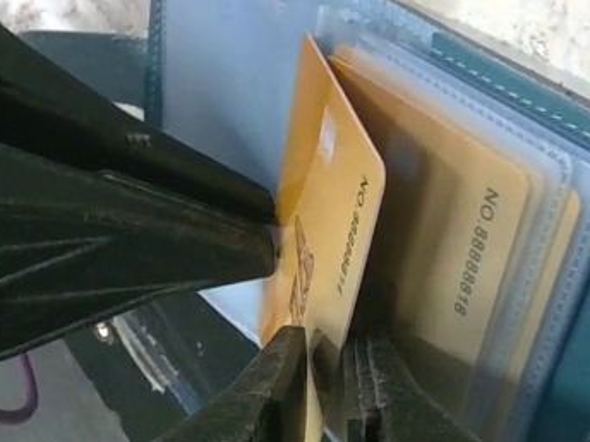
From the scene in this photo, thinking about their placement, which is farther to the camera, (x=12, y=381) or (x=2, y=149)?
(x=12, y=381)

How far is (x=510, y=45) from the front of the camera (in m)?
0.121

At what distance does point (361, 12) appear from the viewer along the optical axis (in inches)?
5.67

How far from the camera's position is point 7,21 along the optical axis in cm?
33.7

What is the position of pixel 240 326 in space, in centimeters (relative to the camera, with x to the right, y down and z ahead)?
(-1.5, 2.9, 20.8)

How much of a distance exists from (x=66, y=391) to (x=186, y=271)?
245 millimetres

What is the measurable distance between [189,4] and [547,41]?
0.103 meters

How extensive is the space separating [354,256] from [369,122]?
2.6 cm

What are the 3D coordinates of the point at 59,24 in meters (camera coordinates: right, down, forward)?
(-0.087, -0.073, 0.288)

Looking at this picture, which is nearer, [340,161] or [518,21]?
[518,21]

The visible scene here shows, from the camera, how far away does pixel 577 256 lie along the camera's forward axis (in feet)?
0.356

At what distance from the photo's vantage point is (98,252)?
16.3 centimetres

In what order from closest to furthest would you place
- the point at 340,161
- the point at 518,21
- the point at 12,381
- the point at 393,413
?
the point at 393,413, the point at 518,21, the point at 340,161, the point at 12,381

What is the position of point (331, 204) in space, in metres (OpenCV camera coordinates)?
(0.007, -0.003, 0.144)

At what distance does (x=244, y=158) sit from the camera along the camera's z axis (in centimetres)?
18.7

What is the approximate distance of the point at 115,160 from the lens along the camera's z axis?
0.162 metres

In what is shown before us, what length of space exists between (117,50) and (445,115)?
13.2cm

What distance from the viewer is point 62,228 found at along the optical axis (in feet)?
0.504

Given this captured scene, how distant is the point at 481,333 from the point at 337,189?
3.8 cm

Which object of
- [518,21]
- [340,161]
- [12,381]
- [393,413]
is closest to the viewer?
[393,413]

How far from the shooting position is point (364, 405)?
10.0cm

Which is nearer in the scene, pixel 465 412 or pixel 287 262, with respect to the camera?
pixel 465 412

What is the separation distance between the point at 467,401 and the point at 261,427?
0.055m
